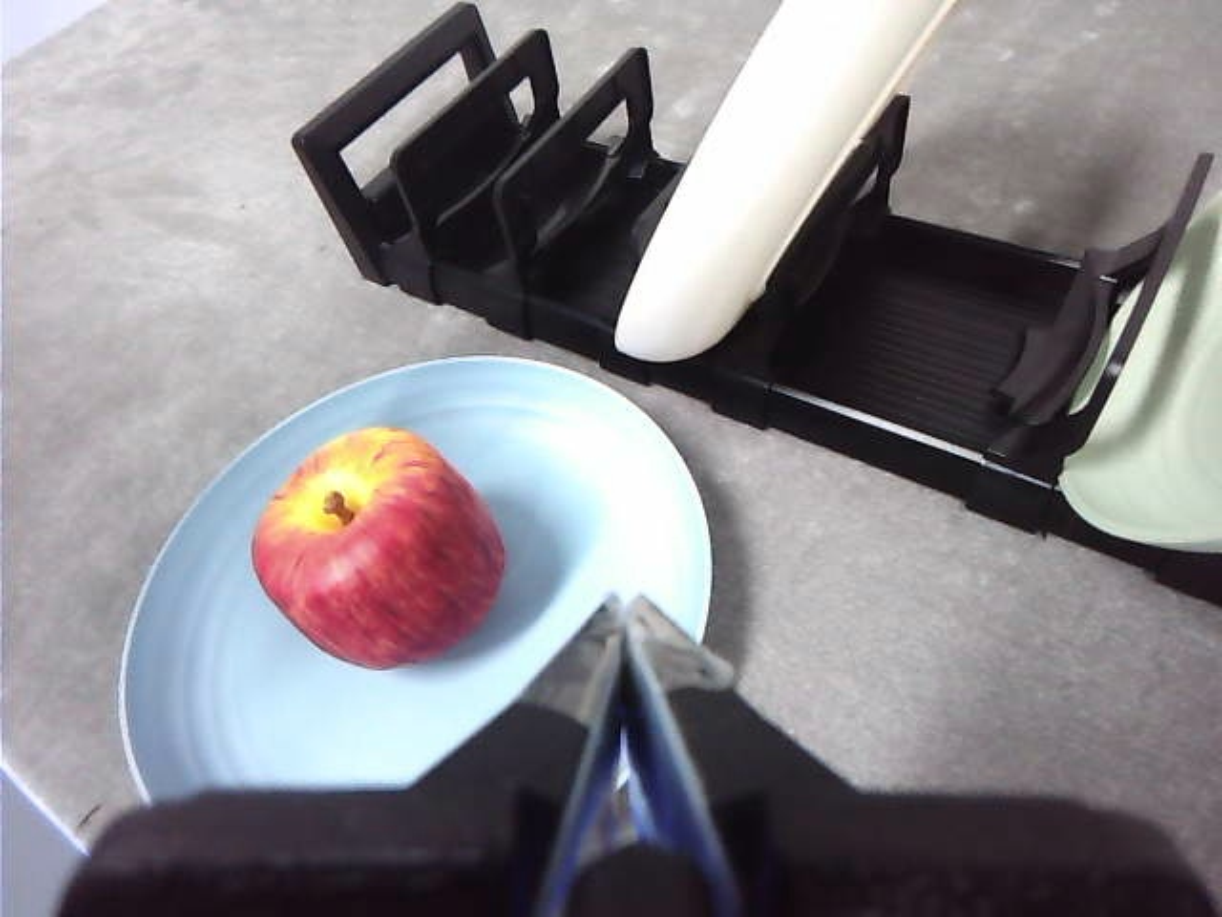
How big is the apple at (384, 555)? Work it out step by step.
Real span ≈ 7.4 cm
Edges: (297, 468), (464, 636)
Span in the image = √((464 - 297)² + (636 - 468)²) = 237 px
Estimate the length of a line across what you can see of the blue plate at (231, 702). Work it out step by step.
Real span ≈ 19.9 cm
Edges: (122, 712), (667, 439)
Span in the image = √((667 - 122)² + (712 - 439)²) = 610 px
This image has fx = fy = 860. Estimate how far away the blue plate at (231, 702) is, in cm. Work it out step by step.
Distance from the camera = focal length × real span / span in the image = 860 × 19.9 / 610 = 28.1 cm
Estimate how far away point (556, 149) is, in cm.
34.3
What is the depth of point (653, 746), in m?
0.099
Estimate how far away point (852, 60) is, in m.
0.198
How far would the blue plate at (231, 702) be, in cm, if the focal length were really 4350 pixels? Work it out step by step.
Distance from the camera = focal length × real span / span in the image = 4350 × 19.9 / 610 = 141.9 cm
